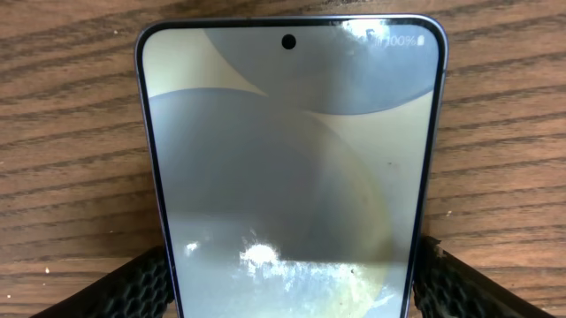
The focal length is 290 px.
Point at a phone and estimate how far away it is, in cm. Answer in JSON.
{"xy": [292, 101], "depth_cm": 6.9}
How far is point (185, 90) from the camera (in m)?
0.070
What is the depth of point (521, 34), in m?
0.075
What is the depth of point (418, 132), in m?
0.072
